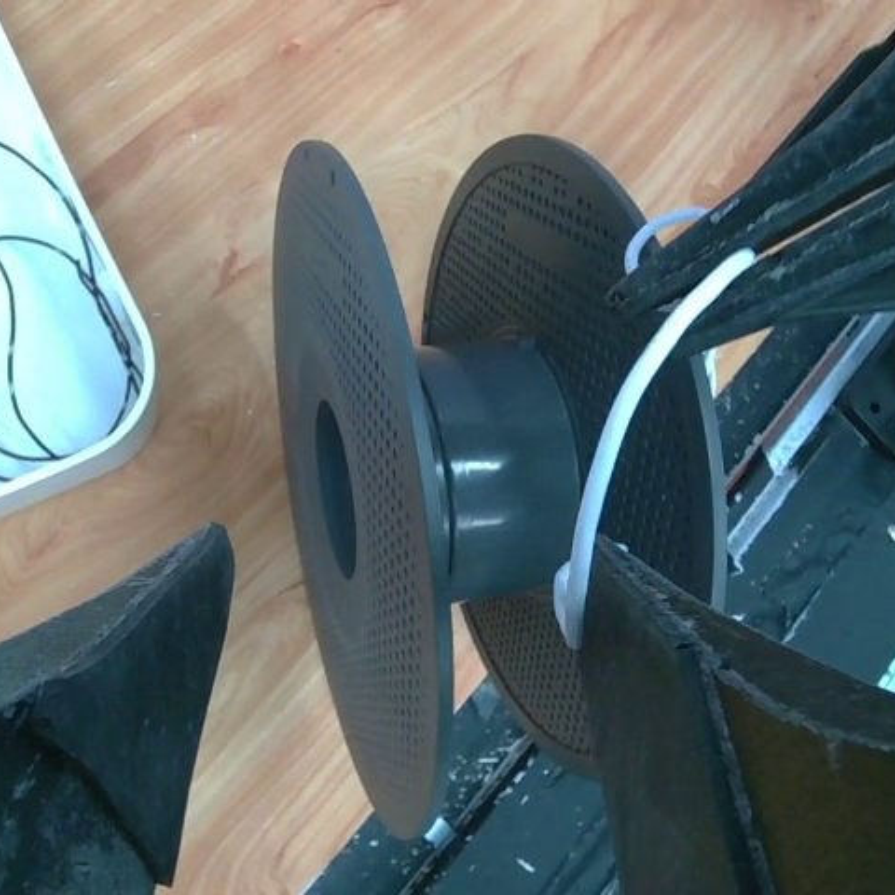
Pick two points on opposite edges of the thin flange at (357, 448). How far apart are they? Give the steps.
Actual span ~ 16.4 cm
Opposite edges: (312, 141), (415, 835)
Span in pixels = sqrt((415 - 312)**2 + (835 - 141)**2) = 702 px
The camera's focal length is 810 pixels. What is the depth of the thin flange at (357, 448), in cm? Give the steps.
Depth = focal length * actual span / span in pixels = 810 * 16.4 / 702 = 18.9 cm
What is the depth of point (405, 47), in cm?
38.3
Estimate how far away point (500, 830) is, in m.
0.343
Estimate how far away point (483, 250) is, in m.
0.246
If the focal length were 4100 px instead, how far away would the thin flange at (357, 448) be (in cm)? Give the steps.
Depth = focal length * actual span / span in pixels = 4100 * 16.4 / 702 = 95.8 cm
